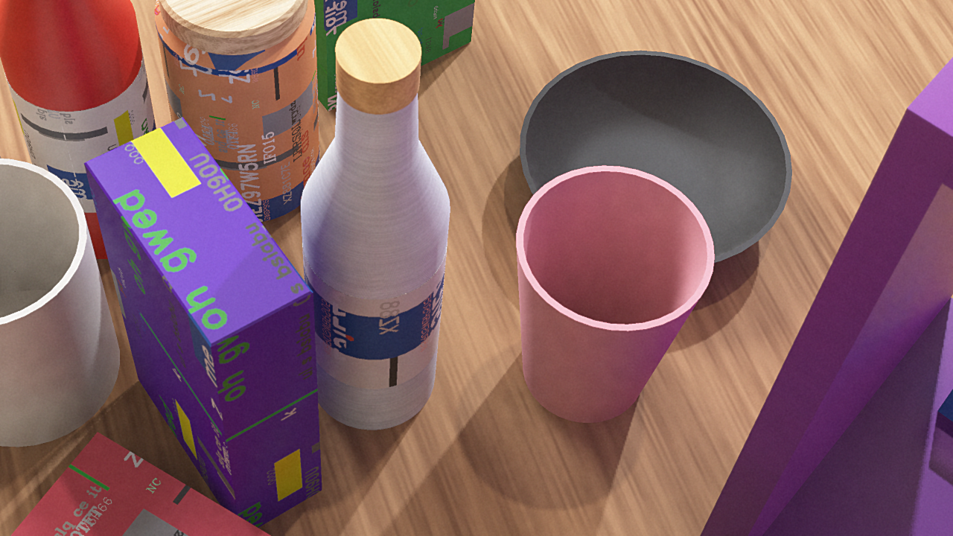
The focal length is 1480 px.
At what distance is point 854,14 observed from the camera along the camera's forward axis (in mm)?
863

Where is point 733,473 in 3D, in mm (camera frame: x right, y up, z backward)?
(98, -79, -565)

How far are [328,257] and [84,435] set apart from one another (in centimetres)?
17.7

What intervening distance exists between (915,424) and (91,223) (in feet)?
1.320

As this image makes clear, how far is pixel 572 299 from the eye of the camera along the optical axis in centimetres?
72.0

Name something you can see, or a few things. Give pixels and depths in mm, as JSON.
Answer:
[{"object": "bottle", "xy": [375, 237], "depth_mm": 570}, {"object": "bowl", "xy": [665, 137], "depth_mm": 798}]

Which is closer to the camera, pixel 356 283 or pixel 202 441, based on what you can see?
pixel 356 283

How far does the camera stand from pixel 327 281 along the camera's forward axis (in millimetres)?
599

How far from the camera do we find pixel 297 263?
29.22 inches

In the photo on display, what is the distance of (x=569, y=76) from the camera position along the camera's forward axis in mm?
783

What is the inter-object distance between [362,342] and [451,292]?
11.9cm

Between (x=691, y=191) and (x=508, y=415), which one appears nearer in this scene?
(x=508, y=415)

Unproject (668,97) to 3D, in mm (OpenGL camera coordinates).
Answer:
(104, 92, -800)

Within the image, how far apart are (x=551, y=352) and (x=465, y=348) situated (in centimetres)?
8.1

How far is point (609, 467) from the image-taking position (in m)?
0.691

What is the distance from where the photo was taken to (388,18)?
767 millimetres

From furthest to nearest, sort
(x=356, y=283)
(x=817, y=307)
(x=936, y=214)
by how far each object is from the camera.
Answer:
(x=356, y=283)
(x=817, y=307)
(x=936, y=214)

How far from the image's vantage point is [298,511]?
0.669 metres
